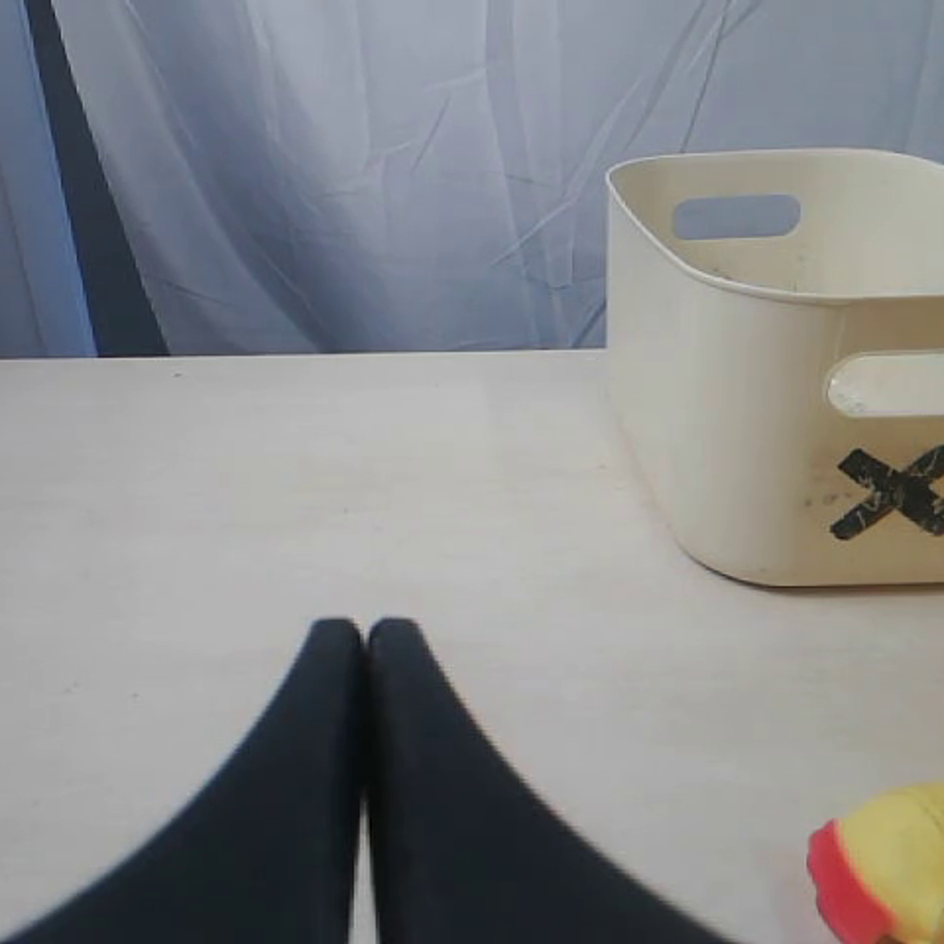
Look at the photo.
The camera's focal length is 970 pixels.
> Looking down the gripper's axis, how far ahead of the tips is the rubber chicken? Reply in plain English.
The rubber chicken lies ahead of the gripper tips, along the gripper axis, by 0.117 m.
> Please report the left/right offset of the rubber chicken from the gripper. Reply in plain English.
The TCP must translate sideways to align with the rubber chicken, by 0.153 m to the right.
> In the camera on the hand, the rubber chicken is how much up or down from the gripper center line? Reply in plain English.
Seen from the wrist camera, the rubber chicken sits off the gripper axis vertically, at 0.143 m down.
